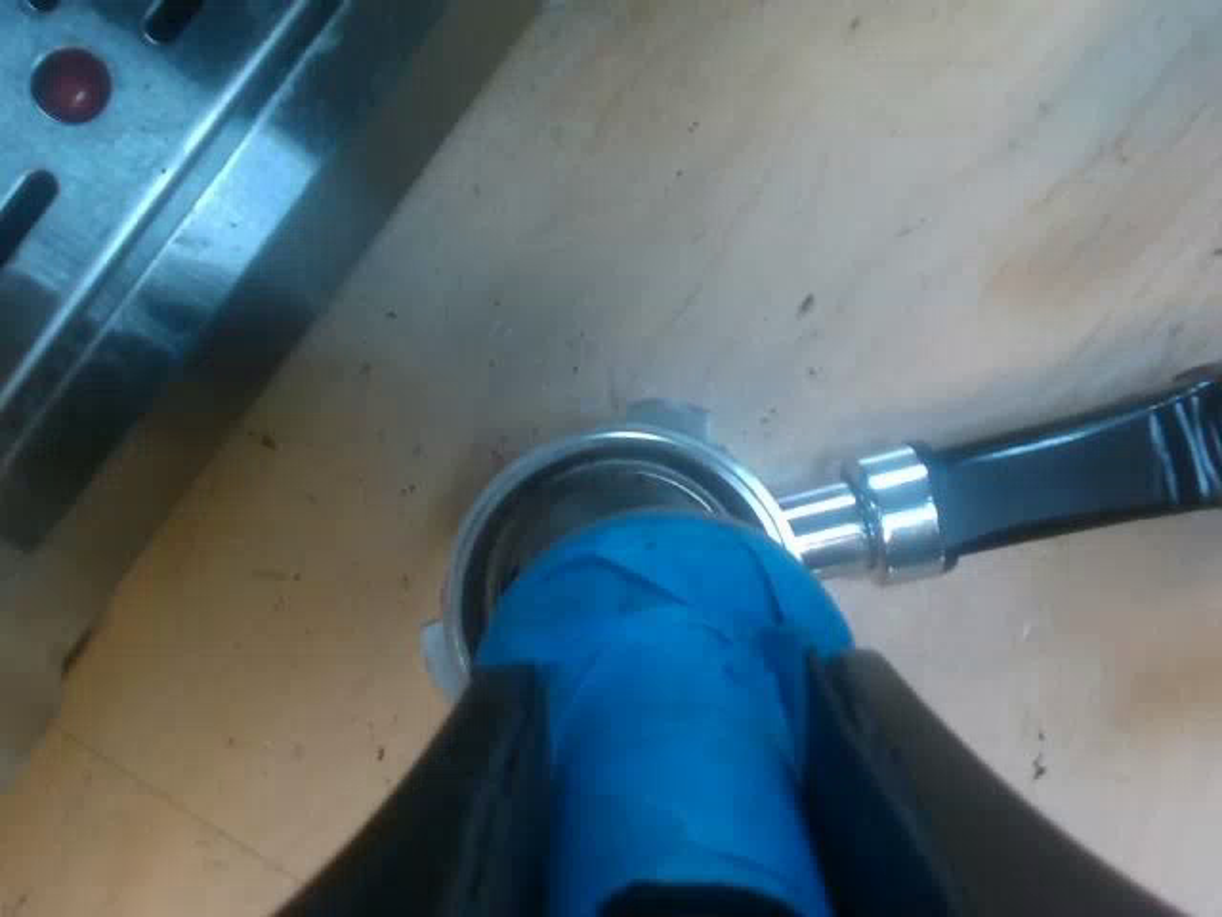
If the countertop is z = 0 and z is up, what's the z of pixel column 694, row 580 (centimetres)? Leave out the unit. 9.3
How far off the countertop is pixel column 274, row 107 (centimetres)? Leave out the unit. 5.3
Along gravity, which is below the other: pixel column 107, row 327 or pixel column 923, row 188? pixel column 923, row 188
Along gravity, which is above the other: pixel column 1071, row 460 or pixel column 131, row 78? pixel column 131, row 78
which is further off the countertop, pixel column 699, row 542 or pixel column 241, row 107 pixel column 699, row 542
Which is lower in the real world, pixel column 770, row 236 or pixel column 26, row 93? pixel column 770, row 236
